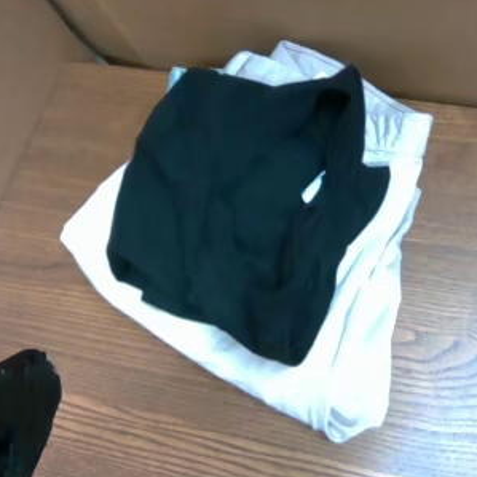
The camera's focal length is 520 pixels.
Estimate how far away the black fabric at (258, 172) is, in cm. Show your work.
Real size ≈ 22.3 cm
Edges: (190, 318), (300, 83)
Size in pixels = sqrt((300 - 190)^2 + (318 - 83)^2) = 259 px
Depth = focal length * real size / size in pixels = 520 * 22.3 / 259 = 44.8 cm
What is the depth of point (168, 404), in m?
0.479
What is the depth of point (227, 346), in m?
0.443
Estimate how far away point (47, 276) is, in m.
0.546
